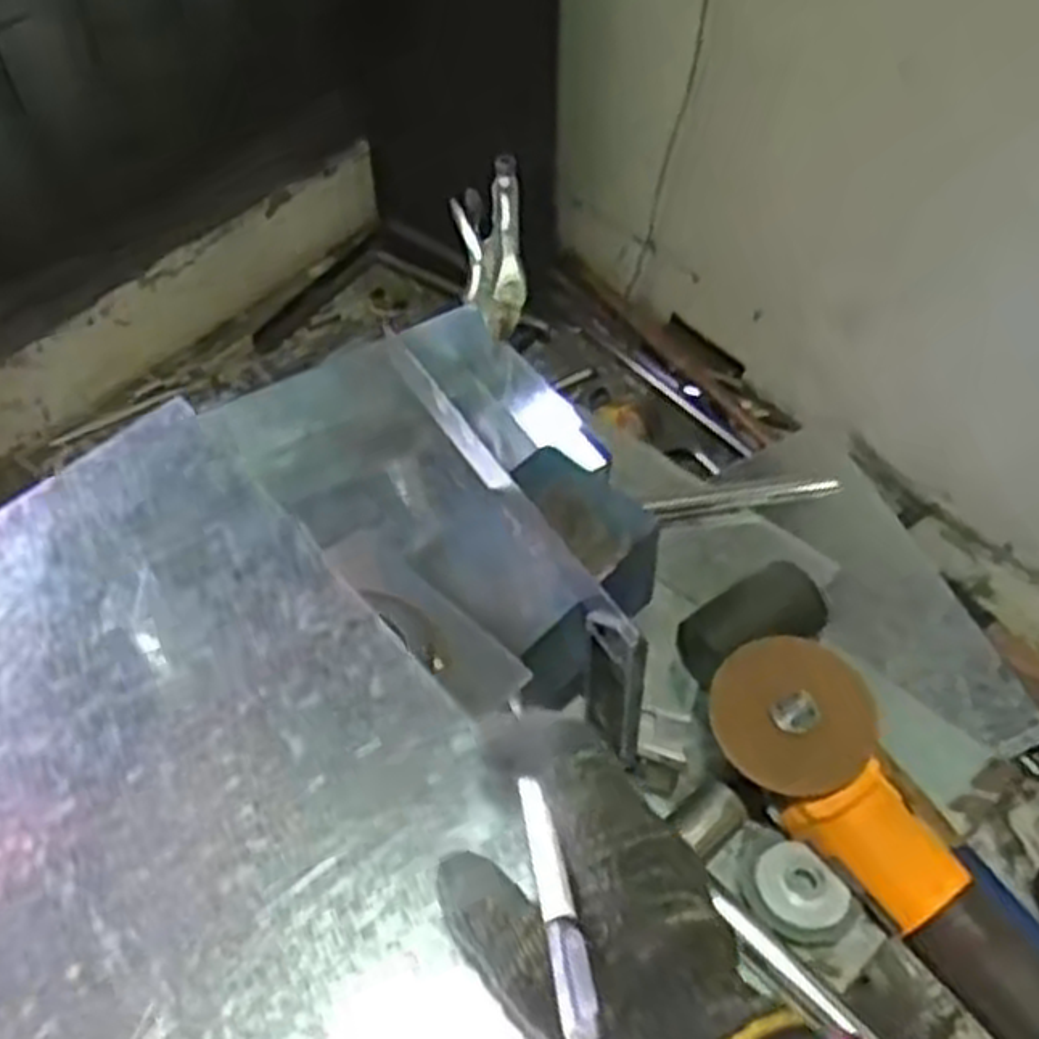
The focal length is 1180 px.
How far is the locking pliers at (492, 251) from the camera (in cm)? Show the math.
Opposite edges: (496, 159), (510, 335)
Real size parallel to the image plane ≈ 13.2 cm
Size in the image = √((510 − 496)² + (335 − 159)²) = 177 px
Distance from the camera = focal length × real size / size in the image = 1180 × 13.2 / 177 = 88.0 cm
